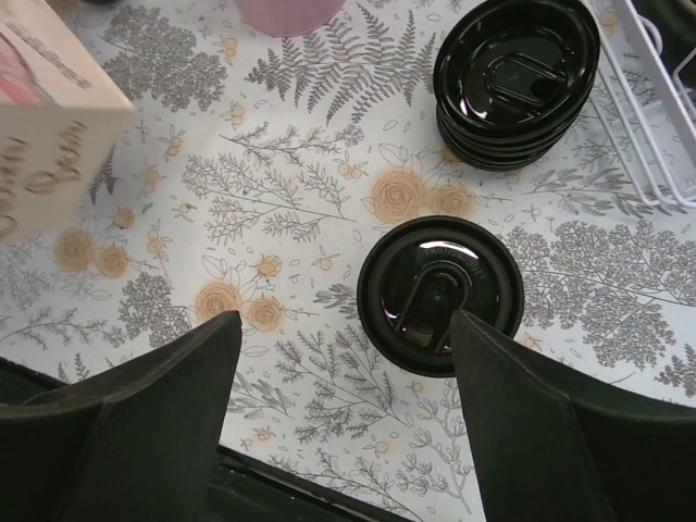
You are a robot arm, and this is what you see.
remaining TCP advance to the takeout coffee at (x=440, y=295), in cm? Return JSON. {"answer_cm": 5.2}
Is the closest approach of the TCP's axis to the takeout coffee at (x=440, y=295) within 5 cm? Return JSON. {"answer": false}
